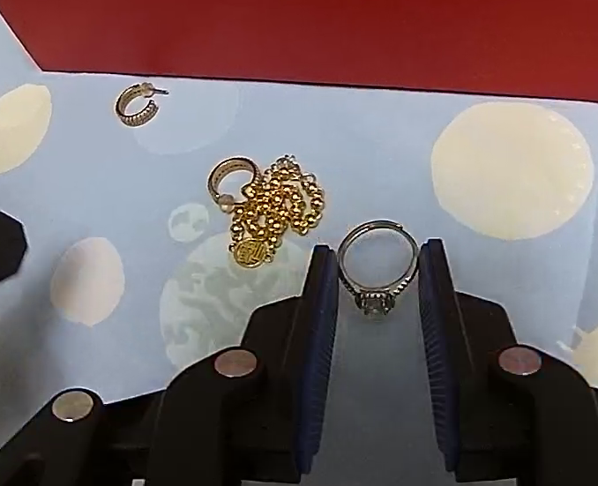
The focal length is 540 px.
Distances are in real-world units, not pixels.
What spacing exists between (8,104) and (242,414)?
202 mm

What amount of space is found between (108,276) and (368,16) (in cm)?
11.5

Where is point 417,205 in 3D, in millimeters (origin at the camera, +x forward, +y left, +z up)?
(156, -34, 11)

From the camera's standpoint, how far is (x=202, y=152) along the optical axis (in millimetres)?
182

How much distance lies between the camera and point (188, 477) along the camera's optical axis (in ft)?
0.214

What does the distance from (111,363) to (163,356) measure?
1.8 cm

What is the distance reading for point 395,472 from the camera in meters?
0.128

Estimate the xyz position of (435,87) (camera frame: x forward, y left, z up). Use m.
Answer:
(0.168, -0.044, 0.050)

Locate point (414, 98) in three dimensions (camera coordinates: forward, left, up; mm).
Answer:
(171, -38, 47)

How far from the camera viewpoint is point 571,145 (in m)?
0.151

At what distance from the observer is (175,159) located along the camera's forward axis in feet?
0.600

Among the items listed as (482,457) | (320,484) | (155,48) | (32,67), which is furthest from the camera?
(32,67)

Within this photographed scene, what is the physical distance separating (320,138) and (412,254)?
50 mm

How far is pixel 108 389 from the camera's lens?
0.154 m

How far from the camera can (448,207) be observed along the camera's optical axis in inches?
6.02

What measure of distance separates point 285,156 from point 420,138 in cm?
4.3

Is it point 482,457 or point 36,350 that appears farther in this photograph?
point 36,350

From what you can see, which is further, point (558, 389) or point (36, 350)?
point (36, 350)

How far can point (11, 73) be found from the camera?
22.7cm

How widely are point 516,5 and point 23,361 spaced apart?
0.187 metres

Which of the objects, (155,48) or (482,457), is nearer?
(482,457)

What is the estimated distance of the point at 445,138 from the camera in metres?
0.162

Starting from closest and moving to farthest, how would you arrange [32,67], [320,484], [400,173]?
1. [320,484]
2. [400,173]
3. [32,67]
